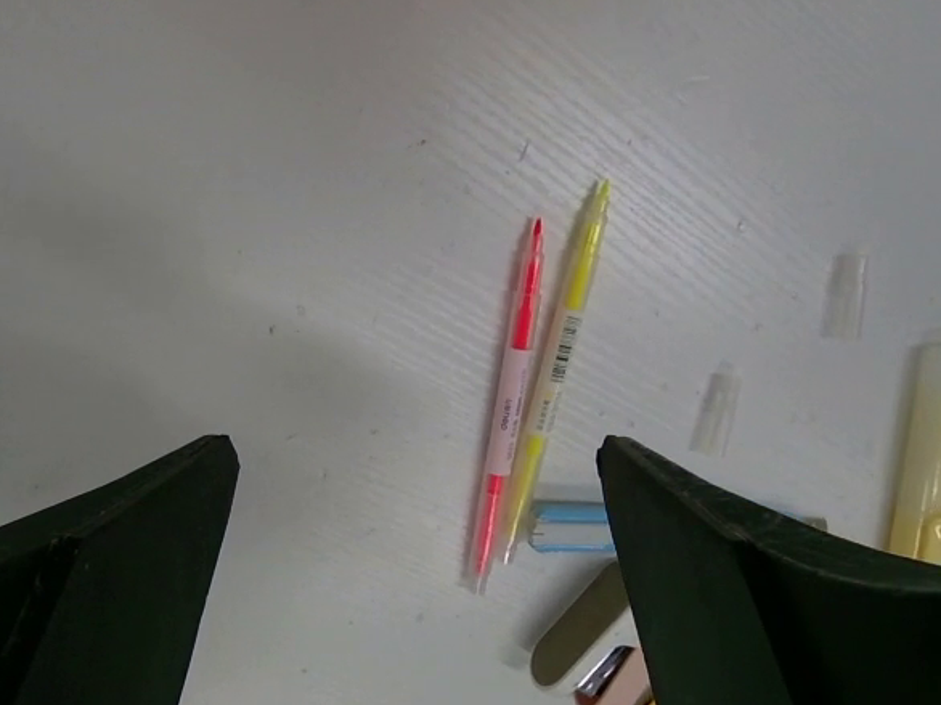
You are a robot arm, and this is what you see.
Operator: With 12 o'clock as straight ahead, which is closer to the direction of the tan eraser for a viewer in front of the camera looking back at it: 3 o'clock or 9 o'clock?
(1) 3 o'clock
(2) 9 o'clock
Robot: 2
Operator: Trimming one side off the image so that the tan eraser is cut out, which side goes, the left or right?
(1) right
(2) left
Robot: 1
